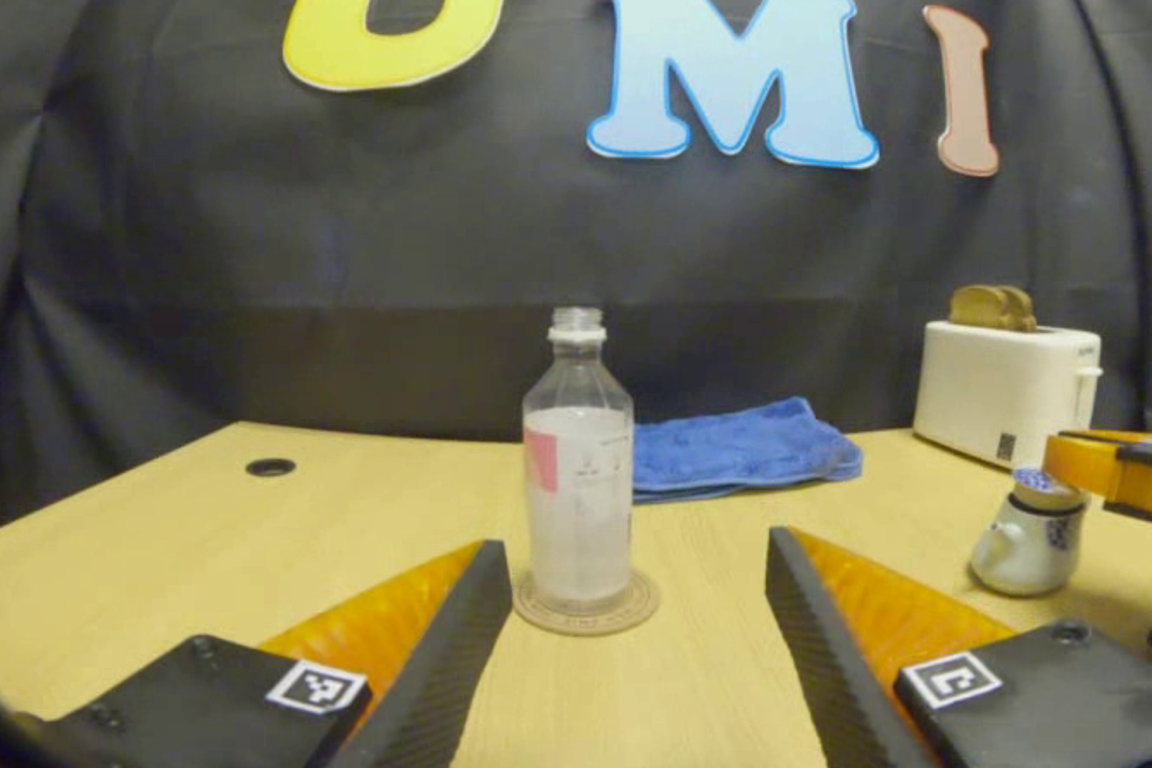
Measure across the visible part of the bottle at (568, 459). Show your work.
True size ≈ 6.1 cm
Opposite edges: (525, 459), (632, 459)
Size in pixels = 632 - 525 = 107 px
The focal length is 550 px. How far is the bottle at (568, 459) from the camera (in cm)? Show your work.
Depth = focal length × true size / size in pixels = 550 × 6.1 / 107 = 31.4 cm
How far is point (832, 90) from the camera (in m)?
0.669
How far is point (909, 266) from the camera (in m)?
0.707
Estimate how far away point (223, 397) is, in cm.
61.6
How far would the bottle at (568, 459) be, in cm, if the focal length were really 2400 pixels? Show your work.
Depth = focal length × true size / size in pixels = 2400 × 6.1 / 107 = 136.8 cm
